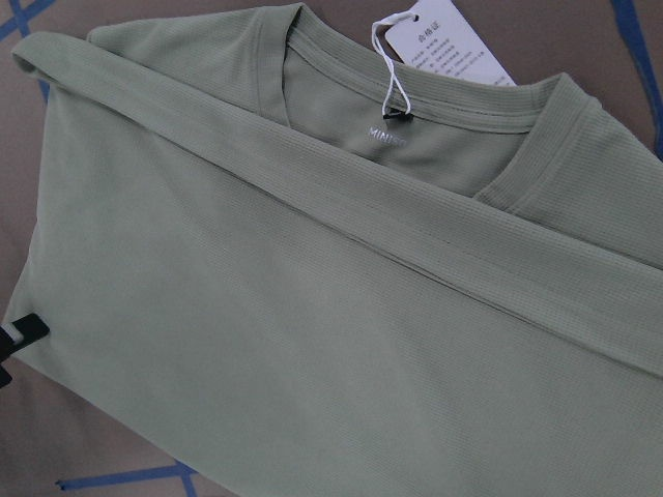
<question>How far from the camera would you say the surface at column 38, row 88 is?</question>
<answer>15 in from the camera.</answer>
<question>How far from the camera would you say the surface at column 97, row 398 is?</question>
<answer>16 in from the camera.</answer>
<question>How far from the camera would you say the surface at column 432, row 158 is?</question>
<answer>12 in from the camera.</answer>
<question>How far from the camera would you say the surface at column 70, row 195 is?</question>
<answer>15 in from the camera.</answer>
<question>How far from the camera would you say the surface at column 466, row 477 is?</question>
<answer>12 in from the camera.</answer>
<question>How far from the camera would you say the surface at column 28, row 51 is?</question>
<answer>15 in from the camera.</answer>
